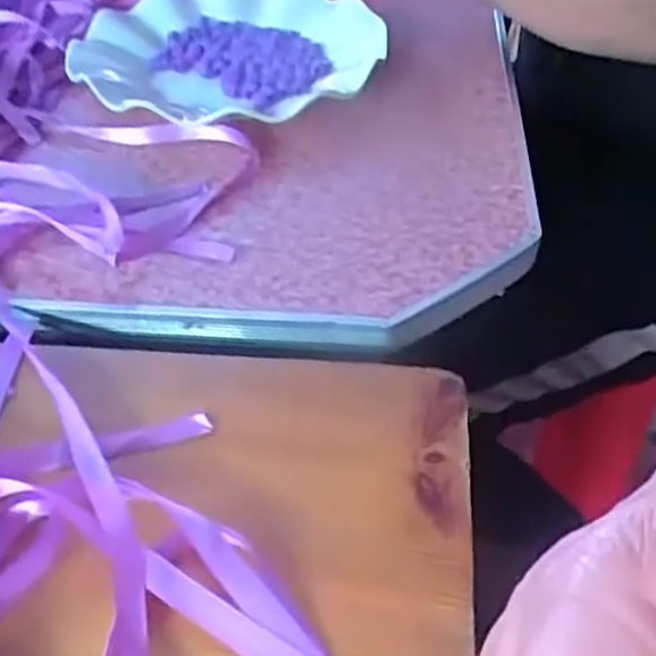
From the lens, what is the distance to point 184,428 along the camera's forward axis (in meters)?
0.303

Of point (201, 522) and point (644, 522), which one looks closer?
point (644, 522)

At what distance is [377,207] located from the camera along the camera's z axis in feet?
1.346

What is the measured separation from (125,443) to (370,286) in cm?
12.8

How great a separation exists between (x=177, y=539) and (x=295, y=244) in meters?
0.170

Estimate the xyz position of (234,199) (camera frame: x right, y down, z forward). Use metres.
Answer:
(-0.047, -0.065, 0.421)

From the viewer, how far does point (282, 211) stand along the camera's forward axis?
41.2cm

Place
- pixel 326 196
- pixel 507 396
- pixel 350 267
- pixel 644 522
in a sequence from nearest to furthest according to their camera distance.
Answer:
pixel 644 522, pixel 350 267, pixel 326 196, pixel 507 396

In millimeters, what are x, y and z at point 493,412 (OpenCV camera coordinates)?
(146, 75, 736)

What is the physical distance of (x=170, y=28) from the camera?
21.67 inches

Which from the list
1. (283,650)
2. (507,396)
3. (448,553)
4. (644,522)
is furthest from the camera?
(507,396)

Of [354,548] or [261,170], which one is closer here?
[354,548]

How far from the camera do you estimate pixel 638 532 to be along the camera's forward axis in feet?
0.438

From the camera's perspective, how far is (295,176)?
0.436m

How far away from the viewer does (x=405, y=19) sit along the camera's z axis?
1.922ft

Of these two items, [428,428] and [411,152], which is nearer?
[428,428]

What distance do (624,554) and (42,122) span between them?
17.02 inches

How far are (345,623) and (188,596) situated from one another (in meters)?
0.048

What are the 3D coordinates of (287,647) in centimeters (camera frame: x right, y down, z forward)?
(-1.2, 9.2, 24.0)

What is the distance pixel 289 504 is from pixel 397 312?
4.05 inches

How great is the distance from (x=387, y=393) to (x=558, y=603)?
19.2 cm

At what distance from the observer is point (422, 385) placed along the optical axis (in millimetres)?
318

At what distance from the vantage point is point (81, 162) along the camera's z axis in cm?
45.4
